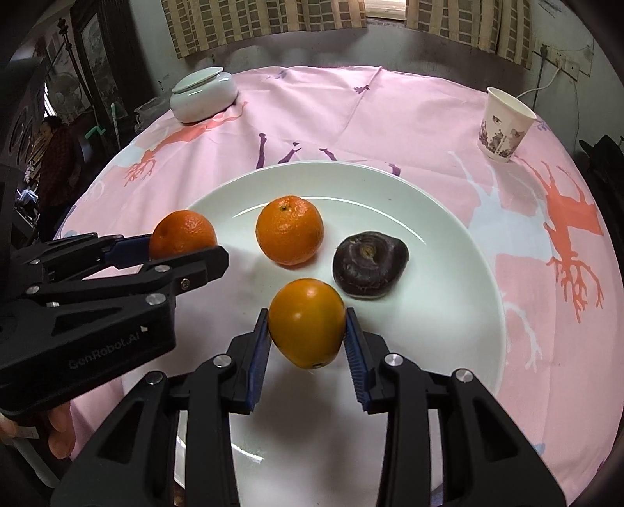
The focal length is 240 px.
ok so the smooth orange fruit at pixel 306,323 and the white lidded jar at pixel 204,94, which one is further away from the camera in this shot The white lidded jar
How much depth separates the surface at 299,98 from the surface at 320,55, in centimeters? 40.3 centimetres
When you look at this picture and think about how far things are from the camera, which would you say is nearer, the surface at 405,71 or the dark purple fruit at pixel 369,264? The dark purple fruit at pixel 369,264
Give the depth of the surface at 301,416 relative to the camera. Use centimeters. 11.9 centimetres
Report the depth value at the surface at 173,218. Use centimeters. 12.0 centimetres
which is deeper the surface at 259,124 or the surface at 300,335 The surface at 259,124
